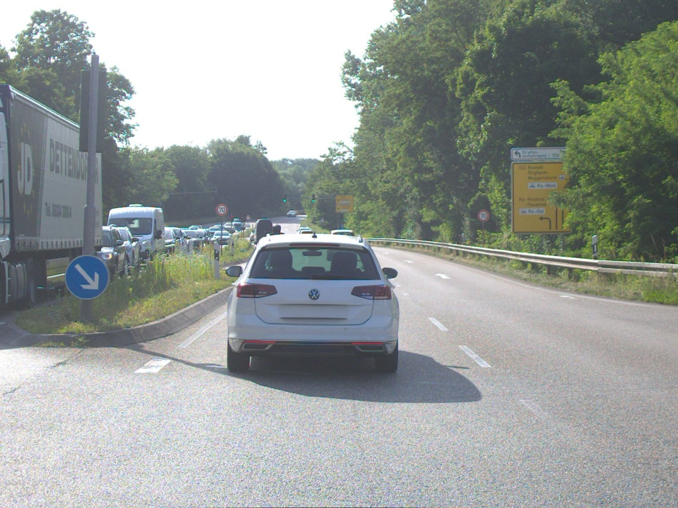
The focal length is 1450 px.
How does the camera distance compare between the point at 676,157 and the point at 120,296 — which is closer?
the point at 120,296

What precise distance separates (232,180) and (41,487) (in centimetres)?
6687

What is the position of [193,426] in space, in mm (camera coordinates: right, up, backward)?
(-1105, -1301, -11024)

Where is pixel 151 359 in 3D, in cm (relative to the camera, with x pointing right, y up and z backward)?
(-210, -118, -1626)

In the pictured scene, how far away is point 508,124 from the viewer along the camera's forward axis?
70.3 m

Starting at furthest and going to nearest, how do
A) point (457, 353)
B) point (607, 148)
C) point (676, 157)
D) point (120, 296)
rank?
point (607, 148) > point (676, 157) > point (120, 296) > point (457, 353)

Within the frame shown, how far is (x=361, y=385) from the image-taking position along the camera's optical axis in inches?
547

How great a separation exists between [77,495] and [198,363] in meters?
7.59

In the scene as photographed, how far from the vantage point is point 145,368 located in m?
15.1

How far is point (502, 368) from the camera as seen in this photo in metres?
15.7

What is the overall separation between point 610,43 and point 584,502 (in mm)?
66665

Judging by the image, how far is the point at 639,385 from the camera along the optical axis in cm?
1436

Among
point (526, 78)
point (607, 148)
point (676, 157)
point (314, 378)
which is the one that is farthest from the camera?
point (526, 78)

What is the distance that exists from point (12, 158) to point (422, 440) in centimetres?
1390

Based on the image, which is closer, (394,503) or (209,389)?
(394,503)

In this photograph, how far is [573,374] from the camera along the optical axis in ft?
50.3

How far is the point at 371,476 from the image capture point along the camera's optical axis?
29.2ft

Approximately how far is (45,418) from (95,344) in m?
6.28

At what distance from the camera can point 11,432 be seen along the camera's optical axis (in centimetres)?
1063

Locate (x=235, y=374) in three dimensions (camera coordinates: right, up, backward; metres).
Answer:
(-1.05, -1.21, -14.67)

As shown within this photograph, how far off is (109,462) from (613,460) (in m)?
3.30

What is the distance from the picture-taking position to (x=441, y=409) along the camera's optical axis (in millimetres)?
12280

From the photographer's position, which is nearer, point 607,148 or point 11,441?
point 11,441
